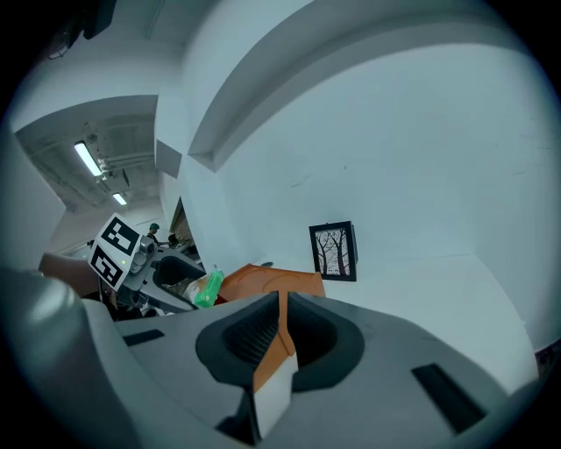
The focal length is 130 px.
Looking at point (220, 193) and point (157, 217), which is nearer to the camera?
point (220, 193)

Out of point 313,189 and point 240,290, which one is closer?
point 240,290

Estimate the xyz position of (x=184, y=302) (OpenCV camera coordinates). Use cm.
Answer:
(-16.2, 12.8, 17.8)

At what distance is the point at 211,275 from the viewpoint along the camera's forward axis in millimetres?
225

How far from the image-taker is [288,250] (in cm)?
60.8

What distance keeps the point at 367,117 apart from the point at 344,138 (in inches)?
3.66

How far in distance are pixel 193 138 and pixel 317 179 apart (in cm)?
79.5

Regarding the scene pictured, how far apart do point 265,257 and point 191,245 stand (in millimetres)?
1804

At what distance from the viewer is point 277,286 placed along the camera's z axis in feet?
0.939

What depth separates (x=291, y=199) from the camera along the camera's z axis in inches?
20.72

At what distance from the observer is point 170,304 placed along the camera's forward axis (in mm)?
159

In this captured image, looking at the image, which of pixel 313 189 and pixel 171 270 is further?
pixel 313 189

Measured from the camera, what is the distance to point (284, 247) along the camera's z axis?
0.624m

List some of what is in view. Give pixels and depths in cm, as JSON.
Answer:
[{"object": "container", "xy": [262, 282], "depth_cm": 31.7}]

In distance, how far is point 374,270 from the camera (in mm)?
343

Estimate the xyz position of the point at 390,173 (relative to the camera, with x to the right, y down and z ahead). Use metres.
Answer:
(0.298, -0.144, 0.287)

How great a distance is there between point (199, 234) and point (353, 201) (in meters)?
0.983

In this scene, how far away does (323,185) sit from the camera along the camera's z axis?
0.424m
